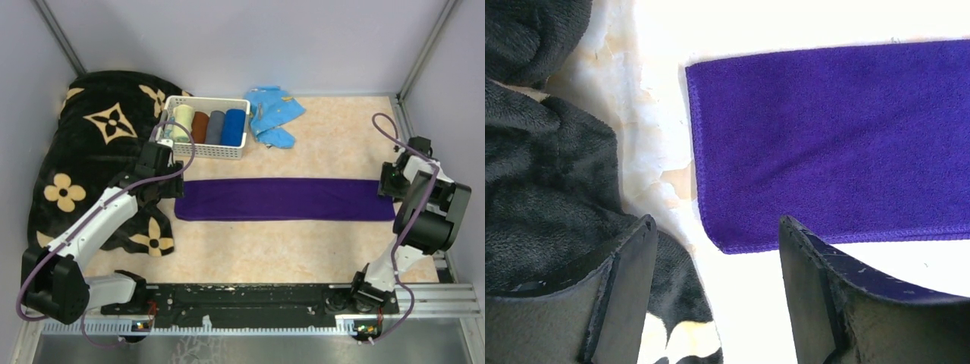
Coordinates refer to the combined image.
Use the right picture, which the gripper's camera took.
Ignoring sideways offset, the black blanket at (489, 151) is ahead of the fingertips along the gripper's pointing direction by 2.8 centimeters.
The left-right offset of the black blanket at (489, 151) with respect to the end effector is 10.8 centimeters left.
